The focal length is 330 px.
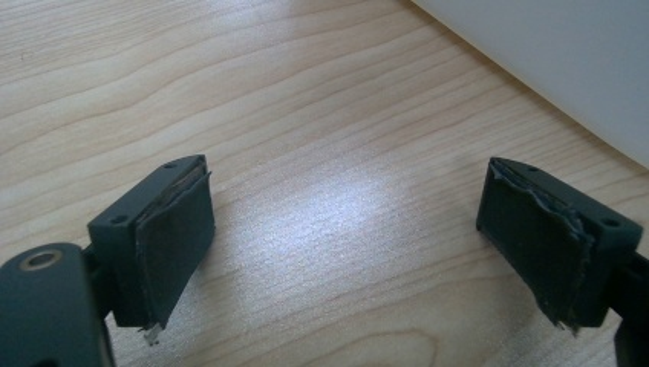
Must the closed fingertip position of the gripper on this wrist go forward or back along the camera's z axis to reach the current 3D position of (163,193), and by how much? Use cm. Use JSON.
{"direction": "back", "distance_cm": 3.5}

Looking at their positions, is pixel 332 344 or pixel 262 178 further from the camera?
pixel 262 178

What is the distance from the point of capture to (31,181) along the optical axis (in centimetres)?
13.0

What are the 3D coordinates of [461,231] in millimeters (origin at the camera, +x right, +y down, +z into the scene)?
(50, 18, 122)

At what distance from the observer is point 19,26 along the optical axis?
16.5 cm

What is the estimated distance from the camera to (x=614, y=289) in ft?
0.227

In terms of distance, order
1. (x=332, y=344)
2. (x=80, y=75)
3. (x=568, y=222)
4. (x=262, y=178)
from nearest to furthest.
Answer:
(x=568, y=222) → (x=332, y=344) → (x=262, y=178) → (x=80, y=75)

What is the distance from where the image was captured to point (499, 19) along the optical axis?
14.0cm

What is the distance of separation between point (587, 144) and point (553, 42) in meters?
0.045

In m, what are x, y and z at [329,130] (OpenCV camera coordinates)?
(0.002, -0.022, 0.140)

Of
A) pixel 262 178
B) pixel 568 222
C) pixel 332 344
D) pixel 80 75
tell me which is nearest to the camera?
pixel 568 222

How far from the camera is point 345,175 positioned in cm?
13.2

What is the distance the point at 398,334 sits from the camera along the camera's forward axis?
108 mm

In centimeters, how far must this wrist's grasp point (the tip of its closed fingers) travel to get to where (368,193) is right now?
1.8

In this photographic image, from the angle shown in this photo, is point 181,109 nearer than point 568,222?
No

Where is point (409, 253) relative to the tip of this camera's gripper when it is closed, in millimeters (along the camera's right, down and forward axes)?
(20, 23, 7)

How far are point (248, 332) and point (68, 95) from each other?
13.2cm

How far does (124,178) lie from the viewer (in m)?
0.131

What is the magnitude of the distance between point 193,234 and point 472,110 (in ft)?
0.405

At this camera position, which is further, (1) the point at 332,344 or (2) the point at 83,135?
(2) the point at 83,135

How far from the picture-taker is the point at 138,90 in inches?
5.86

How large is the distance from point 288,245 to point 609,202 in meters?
0.124

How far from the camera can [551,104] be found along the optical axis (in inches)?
5.80

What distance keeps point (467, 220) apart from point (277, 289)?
0.242 feet

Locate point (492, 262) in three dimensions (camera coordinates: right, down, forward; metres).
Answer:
(0.059, 0.028, 0.118)

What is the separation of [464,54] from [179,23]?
142 mm

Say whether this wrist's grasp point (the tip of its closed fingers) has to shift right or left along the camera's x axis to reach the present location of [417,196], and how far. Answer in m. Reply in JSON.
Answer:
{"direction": "right", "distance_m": 0.026}
